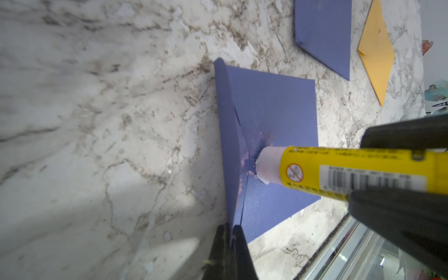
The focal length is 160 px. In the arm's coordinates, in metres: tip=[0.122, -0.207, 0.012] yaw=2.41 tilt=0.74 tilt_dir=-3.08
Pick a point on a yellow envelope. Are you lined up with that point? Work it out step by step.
Yellow envelope: at (375, 49)
Going straight down, the gripper lands at: (223, 229)
Error right in the picture ≈ 0.259 m
Error up in the picture ≈ 0.184 m
Picture right, in the arm's axes = (cos(yaw), sin(yaw)) = (cos(2.41), sin(2.41)) = (-0.744, 0.668)
Picture up, in the arm's axes = (-sin(yaw), cos(yaw)) = (-0.668, -0.744)
Move = error right × picture right + error up × picture up = 0.259 × (-0.744, 0.668) + 0.184 × (-0.668, -0.744) = (-0.316, 0.036) m
Goal = tip + move = (0.122, -0.207) + (-0.316, 0.036) = (-0.194, -0.171) m
Length of the move = √((-0.316)² + 0.036²) = 0.318 m
Lined up (within 0.02 m)? 0.318 ≥ 0.02, so no
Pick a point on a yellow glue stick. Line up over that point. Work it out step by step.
Yellow glue stick: at (329, 172)
Going straight down, the gripper lands at: (223, 229)
Error right in the picture ≈ 0.021 m
Error up in the picture ≈ 0.038 m
Picture right, in the arm's axes = (cos(yaw), sin(yaw)) = (cos(2.41), sin(2.41)) = (-0.744, 0.668)
Picture up, in the arm's axes = (-sin(yaw), cos(yaw)) = (-0.668, -0.744)
Move = error right × picture right + error up × picture up = 0.021 × (-0.744, 0.668) + 0.038 × (-0.668, -0.744) = (-0.041, -0.014) m
Goal = tip + move = (0.122, -0.207) + (-0.041, -0.014) = (0.081, -0.221) m
Length of the move = √((-0.041)² + (-0.014)²) = 0.043 m
Lined up before moving (within 0.02 m)? 0.043 ≥ 0.02, so no
